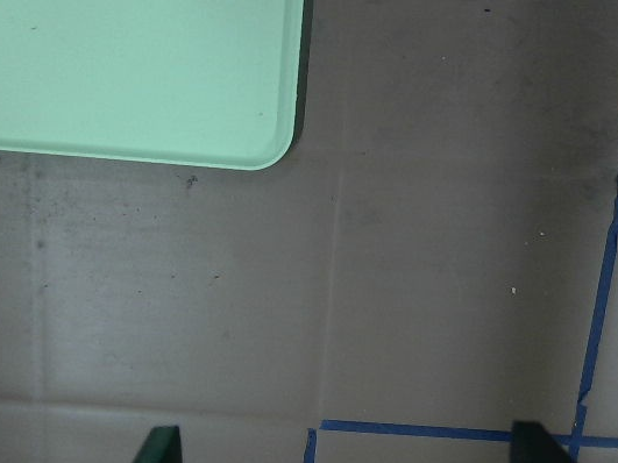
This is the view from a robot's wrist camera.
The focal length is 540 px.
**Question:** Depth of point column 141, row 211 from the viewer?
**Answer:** Approximately 44.5 cm.

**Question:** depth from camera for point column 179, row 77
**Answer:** Approximately 42.6 cm.

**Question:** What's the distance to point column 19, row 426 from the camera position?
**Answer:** Approximately 47.7 cm.

